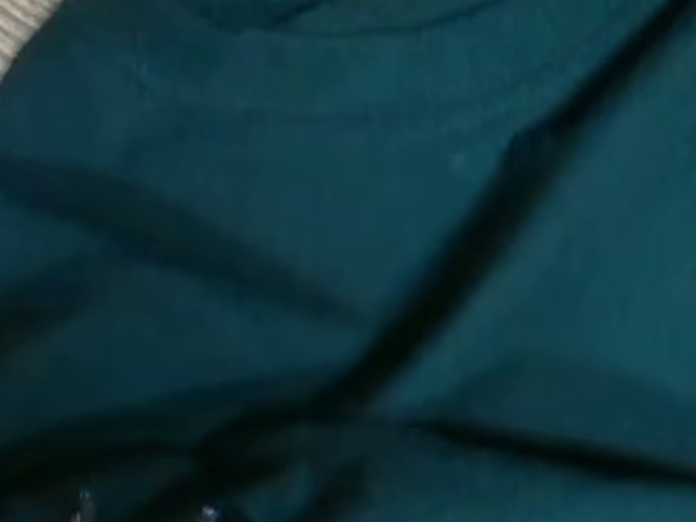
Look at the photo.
Say the depth of point (540, 135). -> 22.1 centimetres
Estimate the camera's range to point (263, 241). -> 20.9 centimetres
From this vantage point, how far off is point (203, 415)? -> 21.4 centimetres
Tell me how far it is between point (263, 241) and point (221, 435). -> 4.6 centimetres
